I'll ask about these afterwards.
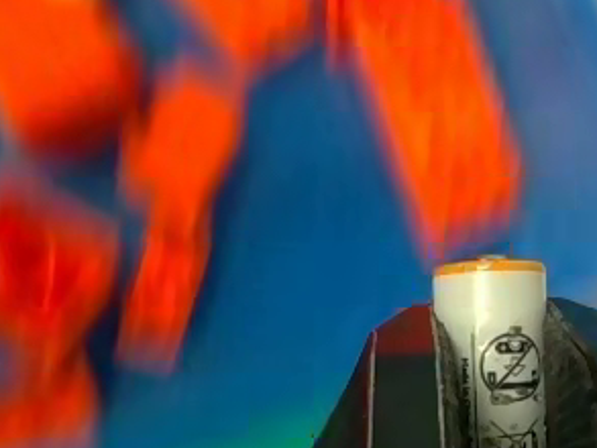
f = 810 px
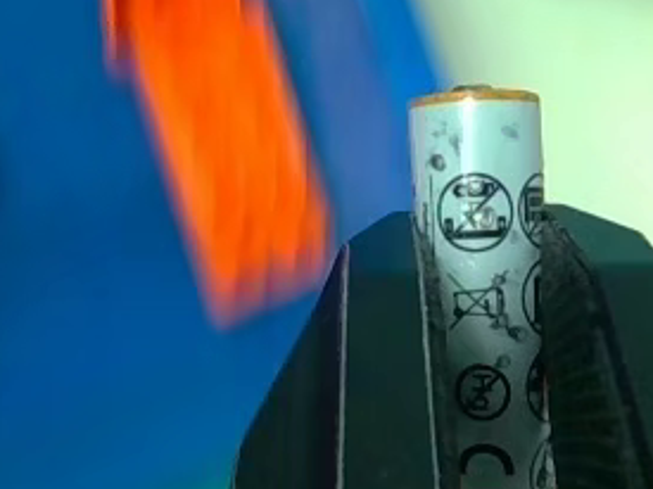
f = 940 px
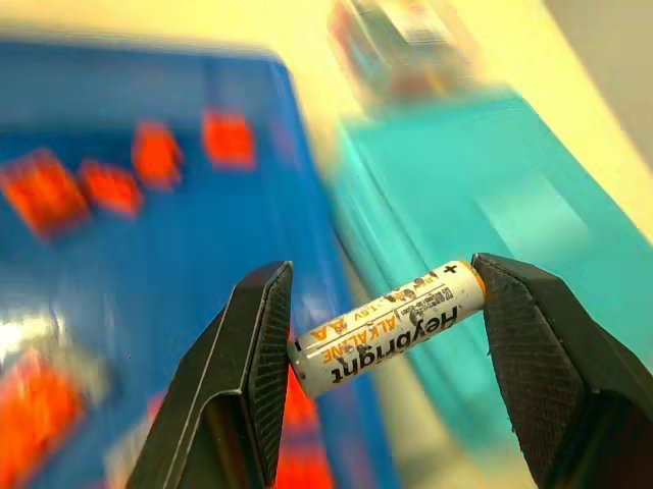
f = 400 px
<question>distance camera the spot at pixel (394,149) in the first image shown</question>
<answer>About 216 mm</answer>
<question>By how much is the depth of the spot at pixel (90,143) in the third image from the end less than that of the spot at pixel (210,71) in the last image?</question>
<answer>46 mm</answer>
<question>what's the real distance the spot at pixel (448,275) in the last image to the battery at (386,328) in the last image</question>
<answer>About 20 mm</answer>
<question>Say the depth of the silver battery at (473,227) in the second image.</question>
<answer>About 90 mm</answer>
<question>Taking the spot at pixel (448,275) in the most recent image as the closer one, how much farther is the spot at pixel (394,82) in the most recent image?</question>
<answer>About 249 mm</answer>
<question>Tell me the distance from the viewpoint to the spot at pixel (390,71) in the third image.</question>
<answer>About 340 mm</answer>
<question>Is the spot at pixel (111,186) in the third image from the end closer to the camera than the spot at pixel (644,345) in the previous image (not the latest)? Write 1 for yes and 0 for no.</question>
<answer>0</answer>
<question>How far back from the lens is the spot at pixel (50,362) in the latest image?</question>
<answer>About 195 mm</answer>
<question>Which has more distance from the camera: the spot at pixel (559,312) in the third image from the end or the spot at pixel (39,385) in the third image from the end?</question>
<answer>The spot at pixel (39,385) in the third image from the end</answer>
